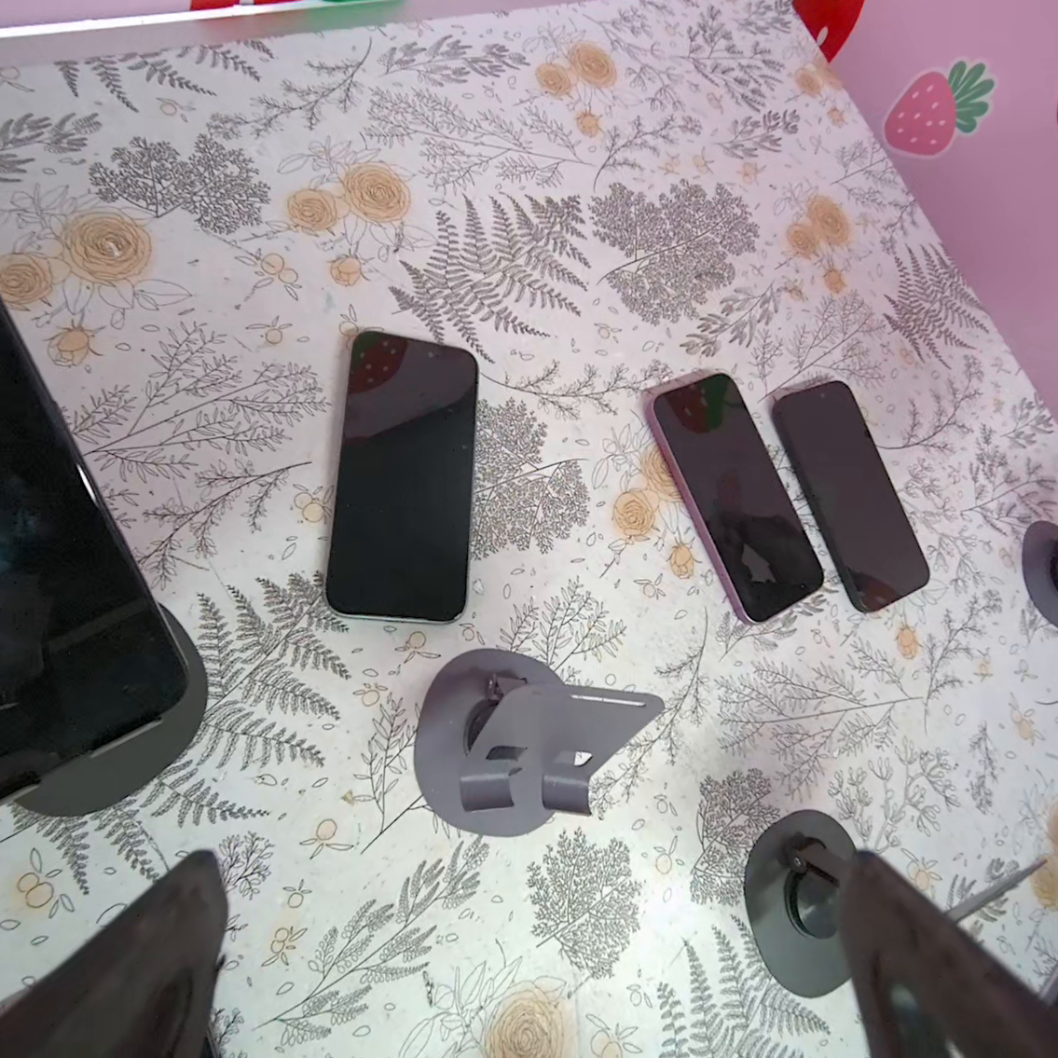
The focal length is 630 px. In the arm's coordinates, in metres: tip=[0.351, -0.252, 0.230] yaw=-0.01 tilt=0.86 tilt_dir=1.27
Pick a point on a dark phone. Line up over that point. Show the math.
Dark phone: pixel (397, 566)
Where the gripper would land: (393, 799)
Error right in the image ~ -0.007 m
Error up in the image ~ 0.100 m
Image right, in the arm's axes = (cos(yaw), sin(yaw)) = (cos(-0.01), sin(-0.01)) = (1.000, -0.010)
Image up, in the arm's axes = (-sin(yaw), cos(yaw)) = (0.010, 1.000)
Move = error right * image right + error up * image up = -0.007 * (1.000, -0.010) + 0.100 * (0.010, 1.000) = (-0.006, 0.100) m
Goal = tip + move = (0.351, -0.252) + (-0.006, 0.100) = (0.345, -0.152) m
Length of the move = sqrt((-0.006)**2 + 0.100**2) = 0.100 m
Lined up to begin with (within 0.02 m)? 0.100 >= 0.02, so no
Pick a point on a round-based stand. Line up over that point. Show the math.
Round-based stand: pixel (789, 897)
Where the gripper would land: (393, 799)
Error right in the image ~ 0.209 m
Error up in the image ~ -0.049 m
Image right, in the arm's axes = (cos(yaw), sin(yaw)) = (cos(-0.01), sin(-0.01)) = (1.000, -0.010)
Image up, in the arm's axes = (-sin(yaw), cos(yaw)) = (0.010, 1.000)
Move = error right * image right + error up * image up = 0.209 * (1.000, -0.010) + (-0.049) * (0.010, 1.000) = (0.209, -0.051) m
Goal = tip + move = (0.351, -0.252) + (0.209, -0.051) = (0.560, -0.303) m
Length of the move = sqrt(0.209**2 + (-0.051)**2) = 0.215 m
Lined up to begin with (within 0.02 m)? 0.215 >= 0.02, so no
